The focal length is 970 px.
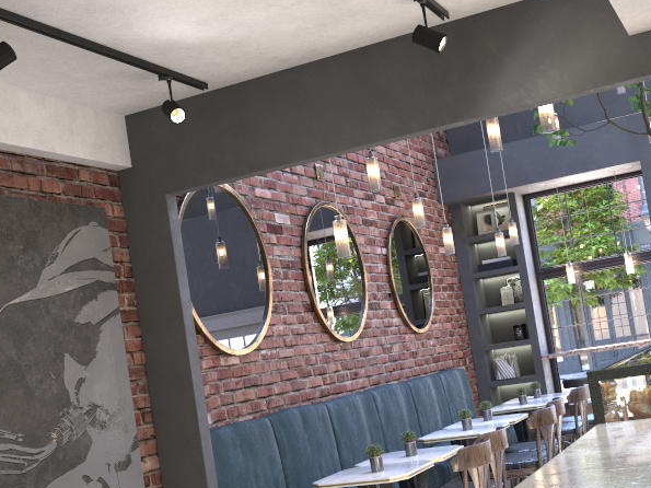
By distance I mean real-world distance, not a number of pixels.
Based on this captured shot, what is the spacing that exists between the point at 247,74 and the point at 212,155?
0.49m

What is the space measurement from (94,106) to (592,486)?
4243 millimetres

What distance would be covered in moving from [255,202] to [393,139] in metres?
2.31

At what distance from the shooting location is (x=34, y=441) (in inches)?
180

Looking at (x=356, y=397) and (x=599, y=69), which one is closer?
(x=599, y=69)

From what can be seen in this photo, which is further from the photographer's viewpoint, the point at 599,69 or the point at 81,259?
the point at 81,259

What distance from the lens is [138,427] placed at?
17.6ft

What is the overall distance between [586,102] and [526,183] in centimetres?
134

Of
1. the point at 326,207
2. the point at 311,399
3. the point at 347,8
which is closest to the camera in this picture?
the point at 347,8

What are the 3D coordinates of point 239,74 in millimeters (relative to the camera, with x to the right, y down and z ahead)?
(-455, -890, 5206)

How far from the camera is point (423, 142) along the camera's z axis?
11002mm

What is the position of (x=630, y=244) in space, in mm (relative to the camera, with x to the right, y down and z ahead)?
(3453, 5, 10879)

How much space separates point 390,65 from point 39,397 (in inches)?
93.7

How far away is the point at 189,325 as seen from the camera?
5475 mm

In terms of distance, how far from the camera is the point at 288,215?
24.8 feet

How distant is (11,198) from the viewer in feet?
15.6

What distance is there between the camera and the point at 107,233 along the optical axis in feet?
17.7

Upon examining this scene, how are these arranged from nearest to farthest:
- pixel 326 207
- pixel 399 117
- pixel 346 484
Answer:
pixel 399 117 < pixel 346 484 < pixel 326 207

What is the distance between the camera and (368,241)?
892 centimetres

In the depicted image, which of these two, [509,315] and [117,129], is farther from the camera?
[509,315]

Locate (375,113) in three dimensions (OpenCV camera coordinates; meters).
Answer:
(0.26, -0.66, 4.99)

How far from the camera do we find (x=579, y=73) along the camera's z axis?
4.56 metres

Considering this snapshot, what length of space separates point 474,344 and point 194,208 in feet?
18.7
